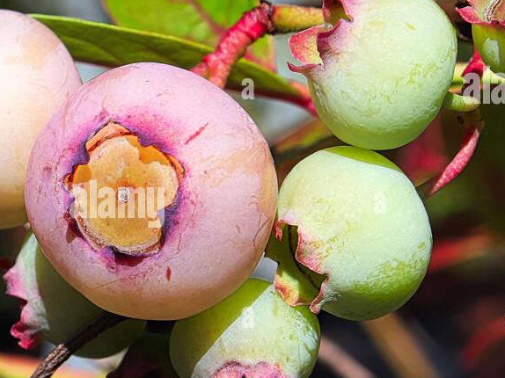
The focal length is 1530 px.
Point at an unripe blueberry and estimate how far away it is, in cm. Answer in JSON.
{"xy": [151, 191], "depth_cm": 7.8}
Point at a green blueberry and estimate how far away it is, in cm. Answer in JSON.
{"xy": [348, 236], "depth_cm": 8.0}
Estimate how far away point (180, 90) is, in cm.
7.8
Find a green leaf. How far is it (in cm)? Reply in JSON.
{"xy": [115, 49], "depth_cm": 9.3}
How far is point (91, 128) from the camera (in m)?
0.078
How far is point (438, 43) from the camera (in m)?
0.081
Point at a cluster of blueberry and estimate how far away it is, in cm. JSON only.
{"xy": [211, 179], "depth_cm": 7.7}
